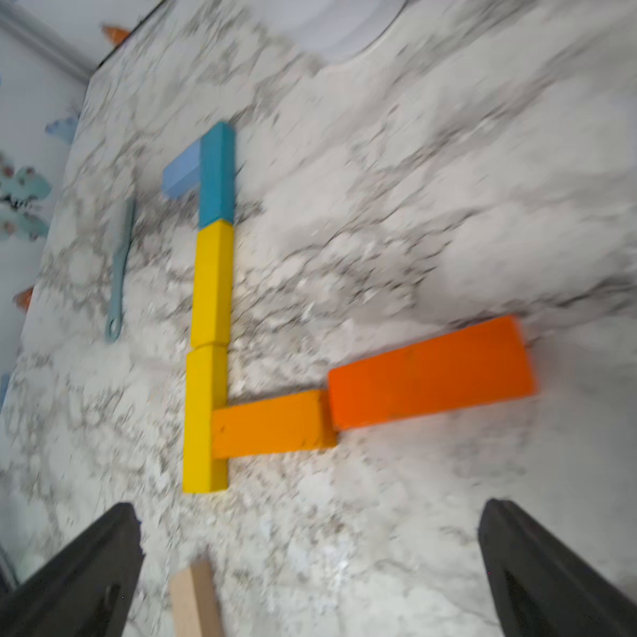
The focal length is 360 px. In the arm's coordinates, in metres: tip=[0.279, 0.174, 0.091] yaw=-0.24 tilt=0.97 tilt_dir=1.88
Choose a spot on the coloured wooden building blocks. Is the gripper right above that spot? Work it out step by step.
Coloured wooden building blocks: pixel (212, 279)
Spot straight below the gripper: (423, 494)
Error right in the image: about -0.141 m
Error up in the image: about 0.128 m
Image right, in the arm's axes = (cos(yaw), sin(yaw)) = (cos(-0.24), sin(-0.24)) = (0.971, -0.238)
Image up, in the arm's axes = (-sin(yaw), cos(yaw)) = (0.238, 0.971)
Move = error right * image right + error up * image up = -0.141 * (0.971, -0.238) + 0.128 * (0.238, 0.971) = (-0.106, 0.158) m
New position = tip + move = (0.279, 0.174) + (-0.106, 0.158) = (0.173, 0.332) m
Length of the move = sqrt((-0.106)^2 + 0.158^2) = 0.190 m
Lined up (within 0.02 m)? 0.190 >= 0.02, so no
